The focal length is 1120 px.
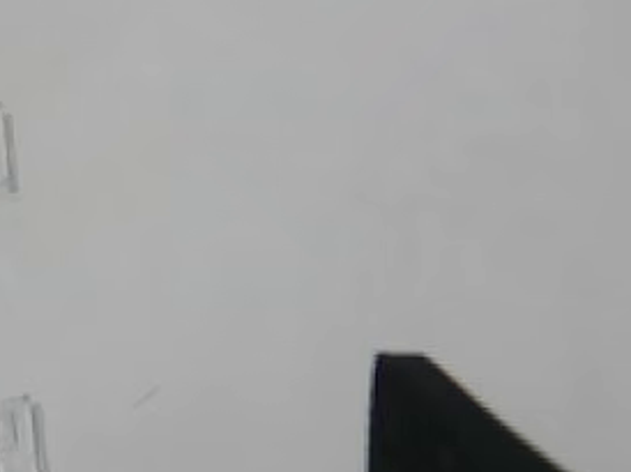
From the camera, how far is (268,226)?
0.370 metres

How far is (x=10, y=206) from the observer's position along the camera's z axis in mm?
361

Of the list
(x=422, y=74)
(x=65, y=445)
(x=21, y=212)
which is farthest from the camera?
(x=422, y=74)

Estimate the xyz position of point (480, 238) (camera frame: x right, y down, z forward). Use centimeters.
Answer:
(5.3, 0.1, 37.8)

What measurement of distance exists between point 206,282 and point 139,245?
0.026 m

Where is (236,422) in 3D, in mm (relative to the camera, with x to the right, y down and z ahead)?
(-23, 53, 323)

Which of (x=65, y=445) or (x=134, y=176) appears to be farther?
(x=134, y=176)

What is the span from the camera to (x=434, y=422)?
0.104 m

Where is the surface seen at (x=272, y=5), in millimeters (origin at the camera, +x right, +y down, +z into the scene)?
(-17, -90, 439)

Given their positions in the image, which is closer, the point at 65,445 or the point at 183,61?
the point at 65,445

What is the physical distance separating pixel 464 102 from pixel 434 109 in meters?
0.012

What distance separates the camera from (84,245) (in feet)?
1.167

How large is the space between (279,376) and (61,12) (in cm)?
18.0

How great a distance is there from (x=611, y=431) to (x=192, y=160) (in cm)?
15.7

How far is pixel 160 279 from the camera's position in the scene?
35.1cm

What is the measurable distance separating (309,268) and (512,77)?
0.395ft

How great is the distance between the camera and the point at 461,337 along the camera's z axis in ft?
1.160

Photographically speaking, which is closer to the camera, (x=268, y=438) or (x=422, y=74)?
(x=268, y=438)

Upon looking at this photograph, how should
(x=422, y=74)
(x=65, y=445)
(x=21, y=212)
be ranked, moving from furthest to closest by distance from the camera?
(x=422, y=74)
(x=21, y=212)
(x=65, y=445)

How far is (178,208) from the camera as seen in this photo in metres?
0.370

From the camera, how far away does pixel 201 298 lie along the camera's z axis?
349 mm

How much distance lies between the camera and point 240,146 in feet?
1.280

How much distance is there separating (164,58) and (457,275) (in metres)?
0.137
